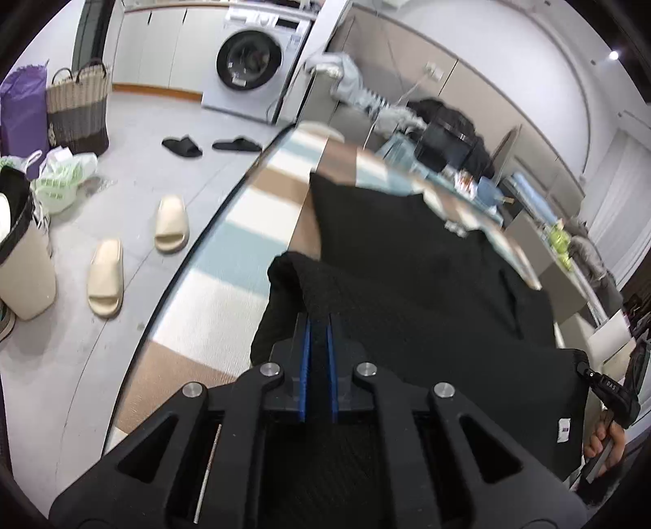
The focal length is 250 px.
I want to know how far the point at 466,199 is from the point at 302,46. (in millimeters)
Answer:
It's about 1466 millimeters.
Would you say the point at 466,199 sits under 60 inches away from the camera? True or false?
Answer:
true
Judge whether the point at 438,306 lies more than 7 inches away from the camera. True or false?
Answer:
true
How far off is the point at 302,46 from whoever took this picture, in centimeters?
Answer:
I'd say 127.6 centimeters.
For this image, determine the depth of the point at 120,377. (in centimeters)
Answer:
Roughly 41.6 centimeters.
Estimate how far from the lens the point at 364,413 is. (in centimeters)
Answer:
Maybe 6.3 centimeters.
